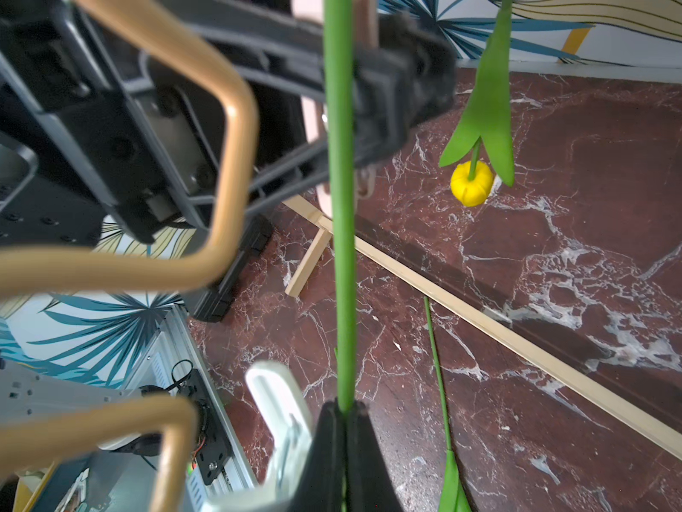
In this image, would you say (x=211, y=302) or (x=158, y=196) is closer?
(x=158, y=196)

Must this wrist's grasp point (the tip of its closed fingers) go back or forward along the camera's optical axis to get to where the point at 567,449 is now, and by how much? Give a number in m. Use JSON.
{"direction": "forward", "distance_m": 0.181}

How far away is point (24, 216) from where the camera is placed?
0.478 feet

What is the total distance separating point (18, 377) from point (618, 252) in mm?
637

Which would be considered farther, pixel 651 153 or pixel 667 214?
pixel 651 153

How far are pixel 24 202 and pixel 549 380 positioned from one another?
1.409 ft

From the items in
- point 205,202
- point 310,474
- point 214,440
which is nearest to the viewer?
point 310,474

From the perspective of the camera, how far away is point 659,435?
220mm

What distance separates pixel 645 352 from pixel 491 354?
5.07 inches

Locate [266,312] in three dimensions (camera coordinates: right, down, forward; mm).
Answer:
(-146, 103, 561)

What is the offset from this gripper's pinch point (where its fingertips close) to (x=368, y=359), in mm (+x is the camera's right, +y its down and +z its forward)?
(39, 89, 319)

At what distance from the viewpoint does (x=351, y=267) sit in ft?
0.254

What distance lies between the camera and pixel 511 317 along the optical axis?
1.096ft

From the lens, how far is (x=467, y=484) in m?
0.311

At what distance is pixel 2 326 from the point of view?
1.816 ft

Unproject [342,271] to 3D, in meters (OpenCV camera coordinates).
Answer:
(0.000, 0.004, 0.078)

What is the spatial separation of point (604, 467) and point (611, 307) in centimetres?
13.6

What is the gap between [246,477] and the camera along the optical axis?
0.467 metres

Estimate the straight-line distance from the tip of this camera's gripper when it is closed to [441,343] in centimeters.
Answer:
30.4

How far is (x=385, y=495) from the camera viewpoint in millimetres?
61

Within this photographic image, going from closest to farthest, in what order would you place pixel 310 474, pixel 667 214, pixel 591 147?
pixel 310 474
pixel 667 214
pixel 591 147

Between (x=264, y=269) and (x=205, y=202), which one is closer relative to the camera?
(x=205, y=202)

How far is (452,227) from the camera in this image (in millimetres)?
405

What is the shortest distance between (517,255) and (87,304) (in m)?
0.826

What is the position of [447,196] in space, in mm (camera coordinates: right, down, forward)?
(157, -82, 423)

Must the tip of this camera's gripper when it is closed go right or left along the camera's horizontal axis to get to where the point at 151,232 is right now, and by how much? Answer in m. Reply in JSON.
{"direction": "left", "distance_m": 0.070}
